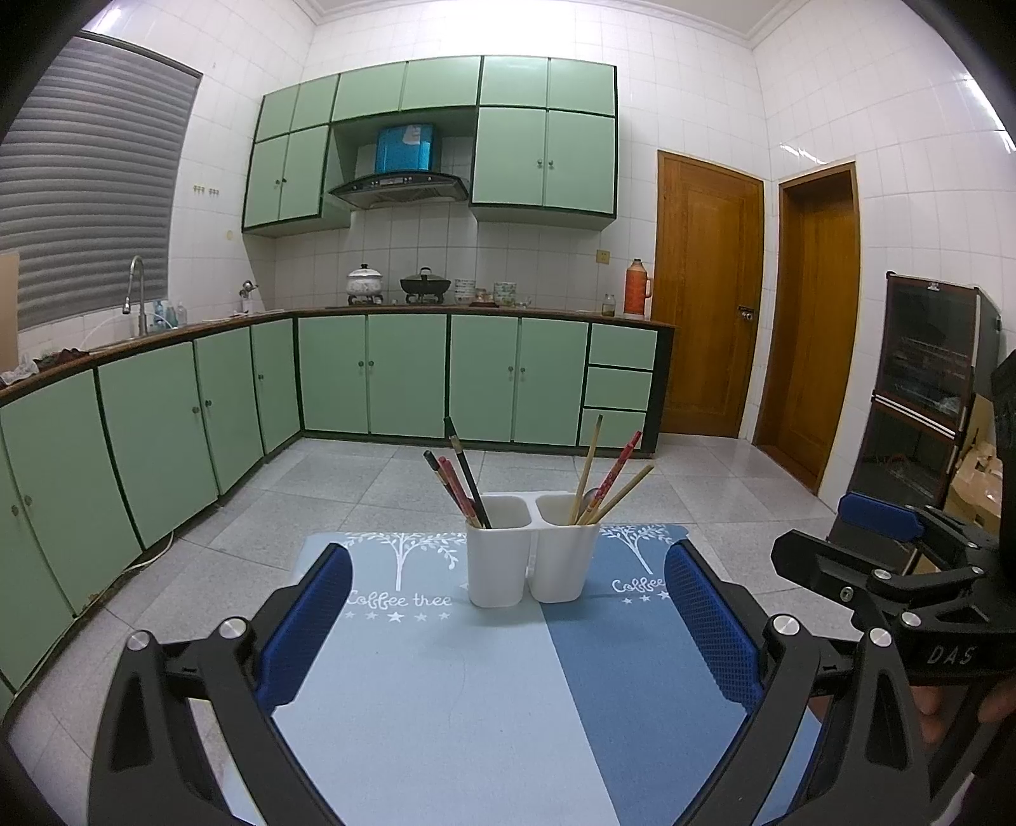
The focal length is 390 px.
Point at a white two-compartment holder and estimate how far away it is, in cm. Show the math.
Pixel: (531, 534)
Edge pixels: (467, 551), (594, 547)
Span in pixels = √((594 − 467)² + (551 − 547)²) = 127 px
True span ≈ 14.3 cm
Depth = focal length × true span ÷ span in pixels = 390 × 14.3 ÷ 127 = 43.9 cm
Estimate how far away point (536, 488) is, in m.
1.82
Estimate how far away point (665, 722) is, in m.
0.28
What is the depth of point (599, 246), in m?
2.29
